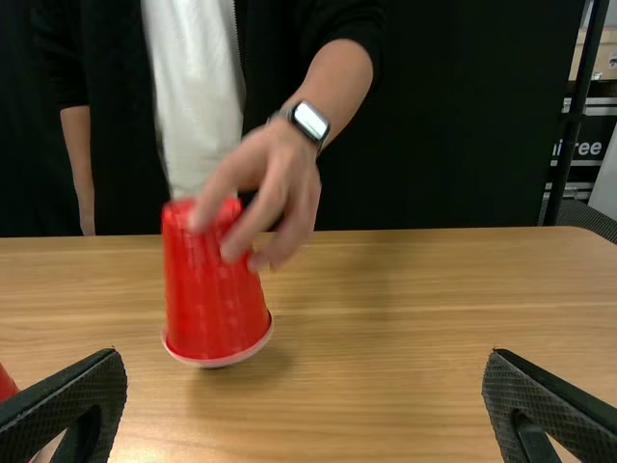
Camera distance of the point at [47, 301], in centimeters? 47 centimeters.
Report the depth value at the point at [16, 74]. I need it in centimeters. 67 centimeters.
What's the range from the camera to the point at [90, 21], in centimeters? 56 centimeters.
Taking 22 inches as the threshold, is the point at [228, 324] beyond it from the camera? No.
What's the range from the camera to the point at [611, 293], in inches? 17 inches.
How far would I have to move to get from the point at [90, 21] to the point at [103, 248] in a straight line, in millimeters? 348 millimeters.
